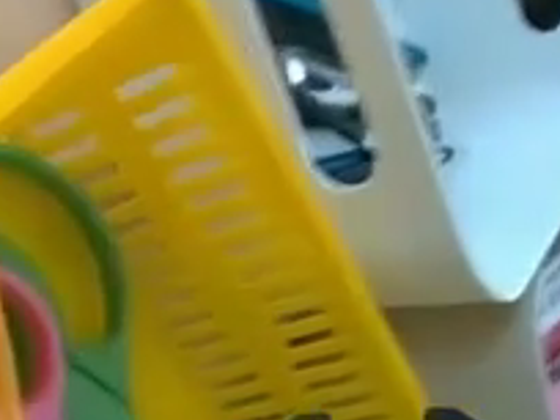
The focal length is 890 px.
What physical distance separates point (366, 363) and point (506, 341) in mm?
37

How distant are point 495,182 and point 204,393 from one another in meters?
0.15

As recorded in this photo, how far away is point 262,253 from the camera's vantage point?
204 mm

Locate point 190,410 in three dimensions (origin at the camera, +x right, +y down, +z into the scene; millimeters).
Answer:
(-22, 51, 222)

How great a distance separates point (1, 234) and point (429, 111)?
218 millimetres

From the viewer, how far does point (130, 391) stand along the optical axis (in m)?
0.21

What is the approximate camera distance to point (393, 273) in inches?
8.16

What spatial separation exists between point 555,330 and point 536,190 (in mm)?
51

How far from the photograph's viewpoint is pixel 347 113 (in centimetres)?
30.4

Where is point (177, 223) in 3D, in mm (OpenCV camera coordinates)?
(-23, 3, 203)

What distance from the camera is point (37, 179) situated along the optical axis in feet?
0.62

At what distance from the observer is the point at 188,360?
0.721 ft

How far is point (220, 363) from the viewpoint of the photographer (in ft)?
0.72

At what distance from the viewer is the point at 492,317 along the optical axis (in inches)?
8.64

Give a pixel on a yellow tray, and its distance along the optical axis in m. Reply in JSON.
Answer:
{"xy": [231, 201], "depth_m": 0.198}
